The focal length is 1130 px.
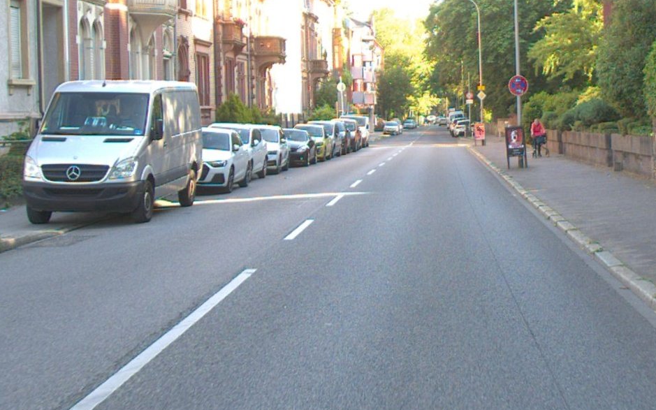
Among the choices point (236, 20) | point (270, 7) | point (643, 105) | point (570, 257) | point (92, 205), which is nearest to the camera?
point (570, 257)

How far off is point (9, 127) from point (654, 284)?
2050cm

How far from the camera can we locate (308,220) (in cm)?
1775

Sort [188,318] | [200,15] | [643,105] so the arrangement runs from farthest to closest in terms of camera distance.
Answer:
[200,15]
[643,105]
[188,318]

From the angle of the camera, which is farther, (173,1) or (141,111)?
(173,1)

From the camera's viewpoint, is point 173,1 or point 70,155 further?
point 173,1

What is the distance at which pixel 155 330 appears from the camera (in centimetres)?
863

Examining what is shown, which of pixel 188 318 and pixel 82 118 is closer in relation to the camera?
pixel 188 318

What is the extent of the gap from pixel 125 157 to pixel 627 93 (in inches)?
548

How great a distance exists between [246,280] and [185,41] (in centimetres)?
3563

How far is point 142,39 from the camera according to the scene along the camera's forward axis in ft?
127

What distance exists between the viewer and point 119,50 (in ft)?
119

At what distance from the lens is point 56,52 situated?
104ft

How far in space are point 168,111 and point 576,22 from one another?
184 feet

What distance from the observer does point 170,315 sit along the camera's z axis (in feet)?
30.6

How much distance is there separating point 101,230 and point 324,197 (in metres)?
5.94

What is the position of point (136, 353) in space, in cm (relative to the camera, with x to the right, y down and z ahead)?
(-127, 94, 777)

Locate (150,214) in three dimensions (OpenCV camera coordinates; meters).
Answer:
(-2.94, 0.13, 19.09)

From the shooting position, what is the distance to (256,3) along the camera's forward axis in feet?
208

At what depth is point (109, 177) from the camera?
59.6 feet

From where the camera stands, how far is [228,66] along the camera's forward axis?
54.7 m

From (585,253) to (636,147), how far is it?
14.4 meters

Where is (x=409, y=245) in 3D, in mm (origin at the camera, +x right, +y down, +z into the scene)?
(1013, 472, 13984)
